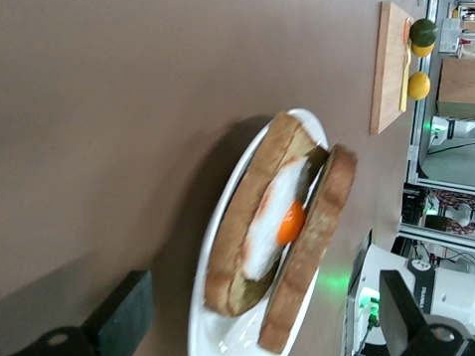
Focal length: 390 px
1. which way do i move the gripper sideways to get away from the plate seen at <222, 341>?
right
2. If we drive the gripper forward 100 mm, do the fingertips stop short of the point where they'd be even with the plate seen at <222, 341>?
nope
3. To get to the egg slice seen at <279, 218>, does the plate seen at <222, 341> need to travel up or down in the frame?
up
